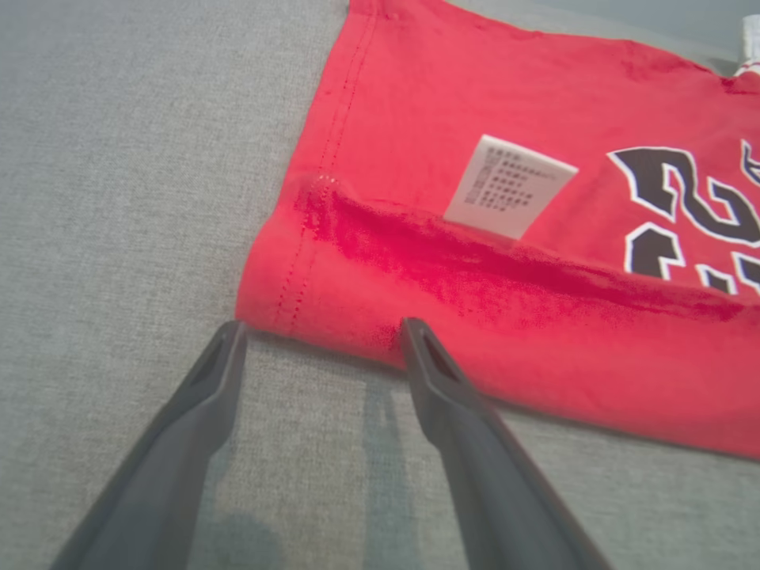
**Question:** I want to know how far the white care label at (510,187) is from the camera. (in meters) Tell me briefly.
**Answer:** Along the camera's viewing axis, the white care label at (510,187) is 0.111m out.

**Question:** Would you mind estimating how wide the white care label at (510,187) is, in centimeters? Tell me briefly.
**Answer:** Edge to edge, the white care label at (510,187) spans 2.7cm.

